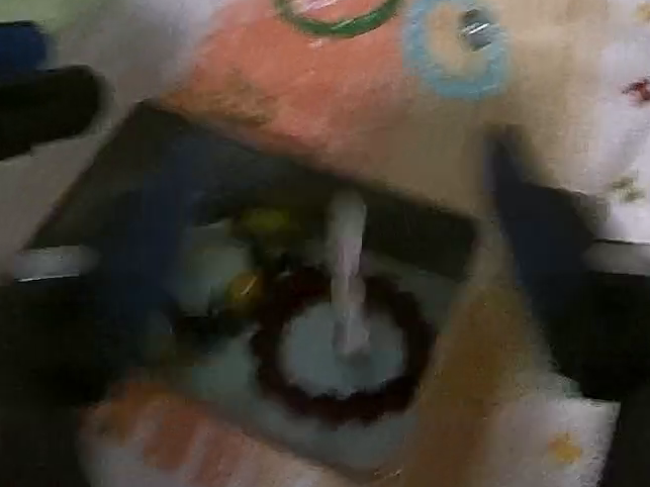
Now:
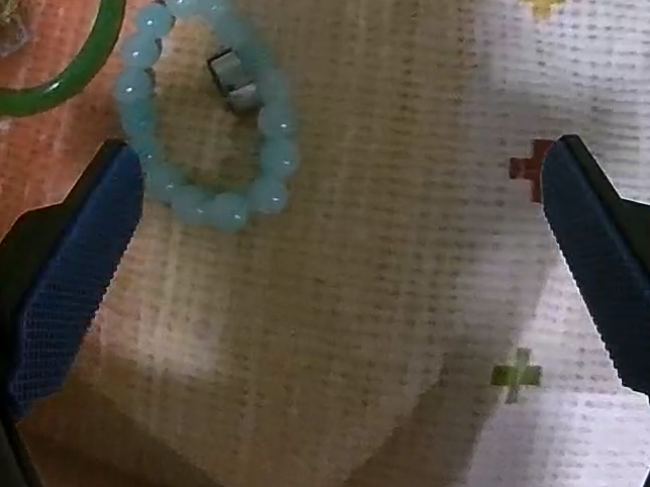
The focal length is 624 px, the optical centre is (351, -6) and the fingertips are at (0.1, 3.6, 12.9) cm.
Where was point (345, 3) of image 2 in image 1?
[537, 3]
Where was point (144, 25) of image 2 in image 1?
[418, 1]
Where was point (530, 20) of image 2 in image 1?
[641, 22]
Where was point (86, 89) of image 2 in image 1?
[379, 28]
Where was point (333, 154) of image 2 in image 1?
[527, 73]
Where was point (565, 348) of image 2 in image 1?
out of view
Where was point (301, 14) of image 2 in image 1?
[512, 6]
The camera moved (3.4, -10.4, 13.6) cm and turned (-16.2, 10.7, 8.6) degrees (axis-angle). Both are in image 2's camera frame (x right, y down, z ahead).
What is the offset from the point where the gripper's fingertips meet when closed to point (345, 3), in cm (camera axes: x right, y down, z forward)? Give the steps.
Match in image 1: (537, 3)
Lens distortion: small
With the camera's turn undone = (537, 3) rotated by (16.2, -10.7, -8.6) degrees = (406, -194)
Shift in y = -194 - 3 = -197 px
Pixels from centre = -194 - (-6) = -188 px
Depth = (focal length * move down - pixels from centre * move ahead) / shift = (624 * (-10.4) - (-188) * 13.6) / (-197) = (-6489.6 - (-2556.8)) / (-197) = -3932.8 / (-197) = 20.0 cm
Right of the camera = (x - centre x) * depth / focal length = (345 - 351) * 20.0 / 624 = -0.2 cm
Down from the camera = (y - centre y) * depth / focal length = (3 - (-6)) * 20.0 / 624 = 0.3 cm
From the fingertips = (right, down, depth) - fingertips = (-0.2, 0.3, 20.0) - (0.1, 3.6, 12.9) = (-0.3, -3.3, 7.1) cm
Between the fingers? no
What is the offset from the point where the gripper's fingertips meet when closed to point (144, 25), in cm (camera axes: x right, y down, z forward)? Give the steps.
Match in image 1: (418, 1)
Lens distortion: small
With the camera's turn undone = (418, 1) rotated by (16.2, -10.7, -8.6) degrees = (288, -181)
Shift in y = -181 - 25 = -206 px
Pixels from centre = -181 - (-6) = -175 px
Depth = (focal length * move down - pixels from centre * move ahead) / shift = (624 * (-10.4) - (-175) * 13.6) / (-206) = (-6489.6 - (-2380)) / (-206) = -4109.6 / (-206) = 19.9 cm
Right of the camera: about -6.9 cm
Down from the camera: about 1.1 cm
From the fingertips = (right, down, depth) - fingertips = (-6.9, 1.1, 19.9) - (0.1, 3.6, 12.9) = (-7.0, -2.5, 7.0) cm
Between the fingers? no
